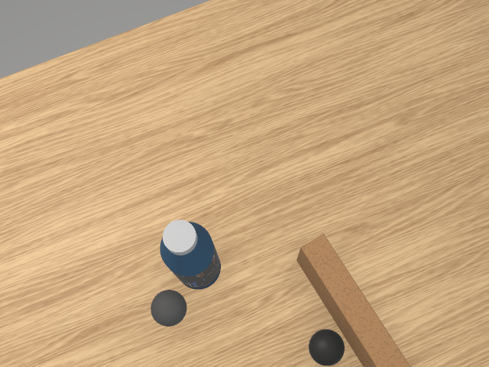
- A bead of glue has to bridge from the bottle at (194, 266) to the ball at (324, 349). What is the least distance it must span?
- about 124 mm
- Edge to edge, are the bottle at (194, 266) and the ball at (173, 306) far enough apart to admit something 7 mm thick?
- yes
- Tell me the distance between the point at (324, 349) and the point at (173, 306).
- about 167 mm
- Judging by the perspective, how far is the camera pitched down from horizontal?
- about 72 deg
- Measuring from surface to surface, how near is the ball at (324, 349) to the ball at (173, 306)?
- about 139 mm
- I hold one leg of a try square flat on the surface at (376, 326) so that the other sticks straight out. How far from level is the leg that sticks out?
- about 90 deg
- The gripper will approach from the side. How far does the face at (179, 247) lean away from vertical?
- about 89 deg
